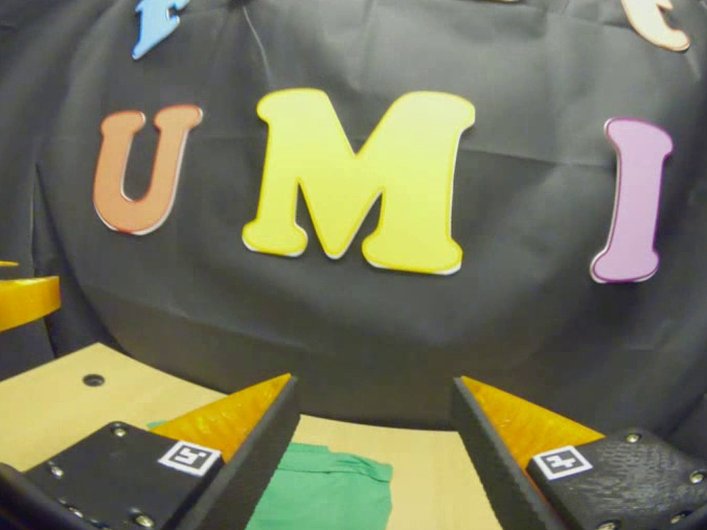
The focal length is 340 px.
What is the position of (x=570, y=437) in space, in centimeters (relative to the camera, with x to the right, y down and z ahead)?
(6.7, 6.6, 7.7)

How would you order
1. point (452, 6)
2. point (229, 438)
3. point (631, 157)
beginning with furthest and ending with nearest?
point (452, 6), point (631, 157), point (229, 438)

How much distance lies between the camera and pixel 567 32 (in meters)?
0.388

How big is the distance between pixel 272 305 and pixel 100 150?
0.587m

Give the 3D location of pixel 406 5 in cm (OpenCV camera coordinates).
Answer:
(8.8, -54.9, 44.1)

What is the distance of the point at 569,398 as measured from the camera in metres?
0.485

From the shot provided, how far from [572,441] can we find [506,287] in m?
0.417

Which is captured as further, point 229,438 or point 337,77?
point 337,77

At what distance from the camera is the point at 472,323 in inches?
18.96

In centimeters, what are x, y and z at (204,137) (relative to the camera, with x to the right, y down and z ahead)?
(-28.0, -25.7, 53.2)

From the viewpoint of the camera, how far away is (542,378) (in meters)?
0.485

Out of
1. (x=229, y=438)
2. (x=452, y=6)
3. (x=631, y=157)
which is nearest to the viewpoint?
(x=229, y=438)

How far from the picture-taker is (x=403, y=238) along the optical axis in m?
0.483

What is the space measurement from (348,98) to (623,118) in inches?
19.12

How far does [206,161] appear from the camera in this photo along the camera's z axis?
0.537m

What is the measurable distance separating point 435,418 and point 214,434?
1.813 feet

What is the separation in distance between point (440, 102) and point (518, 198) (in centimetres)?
20.7

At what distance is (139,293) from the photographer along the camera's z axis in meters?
0.591

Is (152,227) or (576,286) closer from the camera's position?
(576,286)

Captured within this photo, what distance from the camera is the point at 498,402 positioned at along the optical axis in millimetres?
115

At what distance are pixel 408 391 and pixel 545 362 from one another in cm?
23.9

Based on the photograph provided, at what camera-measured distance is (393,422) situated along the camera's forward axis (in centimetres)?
55.8

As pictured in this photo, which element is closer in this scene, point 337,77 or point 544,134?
point 544,134
